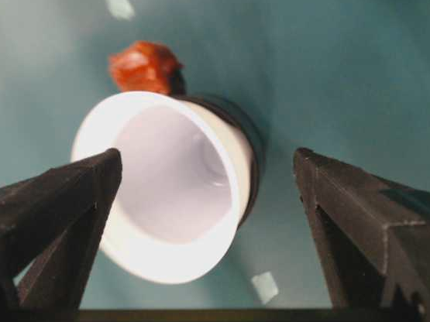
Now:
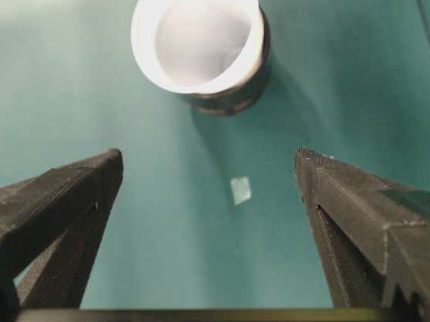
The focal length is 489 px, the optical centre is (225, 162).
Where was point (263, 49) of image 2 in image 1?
[254, 169]
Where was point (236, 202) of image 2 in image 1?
[264, 301]
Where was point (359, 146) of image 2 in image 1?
hidden
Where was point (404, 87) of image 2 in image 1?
out of view
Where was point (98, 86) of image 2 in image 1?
hidden
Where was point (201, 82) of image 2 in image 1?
[186, 198]
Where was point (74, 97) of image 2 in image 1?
hidden
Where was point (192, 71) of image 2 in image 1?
[172, 191]
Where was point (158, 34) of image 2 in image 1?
hidden
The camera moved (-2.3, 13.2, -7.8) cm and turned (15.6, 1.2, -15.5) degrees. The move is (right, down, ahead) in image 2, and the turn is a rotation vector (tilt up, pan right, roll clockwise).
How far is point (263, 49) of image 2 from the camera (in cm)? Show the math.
Match in image 1: (254, 169)
Lens distortion: small
Corrected for the turn = (254, 169) rotated by (-15.6, -1.2, 15.5) degrees = (223, 311)
Parallax in y = 311 - 49 = 262 px
Pixels from centre = 311 - 162 = 149 px
Depth = (focal length · move down - pixels from centre · move ahead) / parallax = (489 · 13.2 - 149 · (-7.8)) / 262 = (6454.8 - (-1162.2)) / 262 = 7617 / 262 = 29.1 cm
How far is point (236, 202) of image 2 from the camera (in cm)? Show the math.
Match in image 1: (264, 301)
Lens distortion: small
Corrected for the turn = (264, 301) rotated by (-15.6, -1.2, 15.5) degrees = (195, 464)
Parallax in y = 464 - 202 = 262 px
Pixels from centre = 464 - 162 = 302 px
Depth = (focal length · move down - pixels from centre · move ahead) / parallax = (489 · 13.2 - 302 · (-7.8)) / 262 = (6454.8 - (-2355.6)) / 262 = 8810.4 / 262 = 33.6 cm
